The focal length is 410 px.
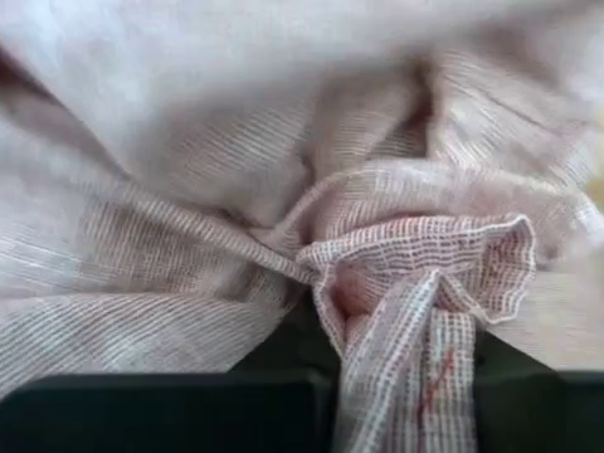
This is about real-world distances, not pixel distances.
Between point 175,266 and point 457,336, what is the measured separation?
69 mm

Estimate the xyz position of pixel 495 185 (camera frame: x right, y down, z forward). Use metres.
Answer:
(0.052, -0.011, 0.107)

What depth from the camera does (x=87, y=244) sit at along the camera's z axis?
0.102 m

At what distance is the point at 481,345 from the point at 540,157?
80 mm

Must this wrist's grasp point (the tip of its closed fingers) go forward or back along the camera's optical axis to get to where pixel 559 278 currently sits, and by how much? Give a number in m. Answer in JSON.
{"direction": "forward", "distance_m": 0.041}

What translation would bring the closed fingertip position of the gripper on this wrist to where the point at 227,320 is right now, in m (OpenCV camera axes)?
(-0.035, 0.003, -0.012)

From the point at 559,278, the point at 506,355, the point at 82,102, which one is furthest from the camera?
the point at 559,278

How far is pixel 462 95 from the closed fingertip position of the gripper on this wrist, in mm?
63

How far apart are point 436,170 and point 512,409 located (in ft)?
0.229

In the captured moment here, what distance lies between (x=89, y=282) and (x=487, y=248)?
3.86 inches

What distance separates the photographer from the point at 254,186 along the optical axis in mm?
105

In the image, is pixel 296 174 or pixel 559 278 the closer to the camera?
pixel 296 174

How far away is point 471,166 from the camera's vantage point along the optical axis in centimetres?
10.8

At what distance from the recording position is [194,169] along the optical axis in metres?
0.102

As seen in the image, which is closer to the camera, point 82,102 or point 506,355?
point 506,355

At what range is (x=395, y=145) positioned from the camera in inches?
4.34

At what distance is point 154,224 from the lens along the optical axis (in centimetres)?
10.2

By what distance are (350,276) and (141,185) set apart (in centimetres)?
5.5

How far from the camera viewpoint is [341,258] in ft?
0.302

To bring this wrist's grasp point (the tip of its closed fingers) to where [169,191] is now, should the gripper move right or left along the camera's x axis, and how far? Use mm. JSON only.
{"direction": "left", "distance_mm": 50}

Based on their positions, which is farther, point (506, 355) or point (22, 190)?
point (22, 190)

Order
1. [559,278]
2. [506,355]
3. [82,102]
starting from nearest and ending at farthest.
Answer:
[506,355], [82,102], [559,278]

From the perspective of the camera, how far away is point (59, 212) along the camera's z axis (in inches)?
4.03

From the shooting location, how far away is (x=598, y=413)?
34 millimetres

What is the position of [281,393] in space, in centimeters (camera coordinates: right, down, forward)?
(-0.2, 1.4, 3.4)

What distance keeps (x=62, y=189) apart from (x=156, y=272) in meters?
0.031

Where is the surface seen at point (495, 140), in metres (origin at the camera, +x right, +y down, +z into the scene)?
(0.056, -0.025, 0.115)
